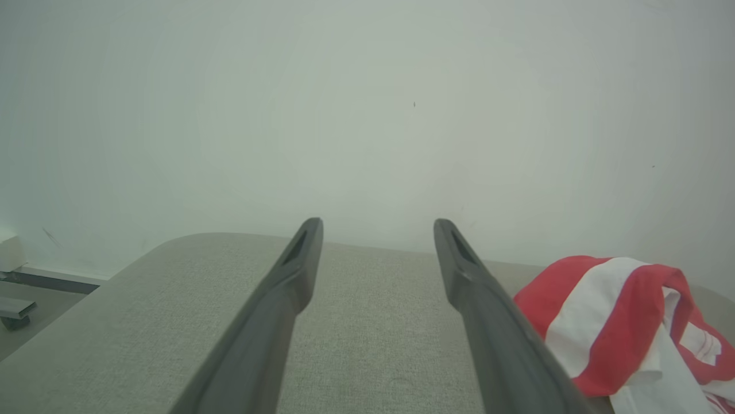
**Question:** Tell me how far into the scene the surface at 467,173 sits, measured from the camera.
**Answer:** 61.5 cm, roughly.

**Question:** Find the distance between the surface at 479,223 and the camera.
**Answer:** Around 65.5 cm.

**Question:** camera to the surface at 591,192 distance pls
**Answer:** Its depth is about 62.5 cm.

